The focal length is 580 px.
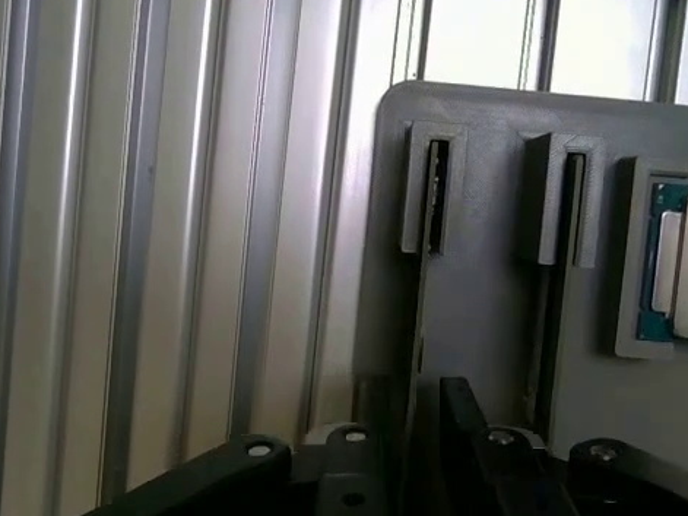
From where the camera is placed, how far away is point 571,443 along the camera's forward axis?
176 millimetres

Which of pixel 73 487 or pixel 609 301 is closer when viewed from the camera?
pixel 609 301

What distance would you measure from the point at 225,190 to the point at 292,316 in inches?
1.77

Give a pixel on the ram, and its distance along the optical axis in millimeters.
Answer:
(419, 312), 158 millimeters

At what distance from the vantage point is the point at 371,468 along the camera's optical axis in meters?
0.099

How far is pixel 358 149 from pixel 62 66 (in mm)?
97

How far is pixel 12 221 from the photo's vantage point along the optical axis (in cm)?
18.7

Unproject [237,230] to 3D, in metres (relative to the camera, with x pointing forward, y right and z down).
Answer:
(0.183, -0.033, -0.009)

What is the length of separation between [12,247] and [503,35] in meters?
0.170

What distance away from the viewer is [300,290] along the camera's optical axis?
0.183 m

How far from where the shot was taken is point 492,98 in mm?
169

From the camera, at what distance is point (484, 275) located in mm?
174

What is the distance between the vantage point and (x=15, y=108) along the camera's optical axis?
18.4 centimetres

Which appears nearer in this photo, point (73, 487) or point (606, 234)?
point (606, 234)

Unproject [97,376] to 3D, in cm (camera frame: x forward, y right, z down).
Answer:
(18.8, -7.8, 3.8)

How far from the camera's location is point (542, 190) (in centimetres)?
15.0

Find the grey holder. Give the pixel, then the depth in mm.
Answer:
(487, 253), 173 mm

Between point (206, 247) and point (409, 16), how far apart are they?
3.82 inches
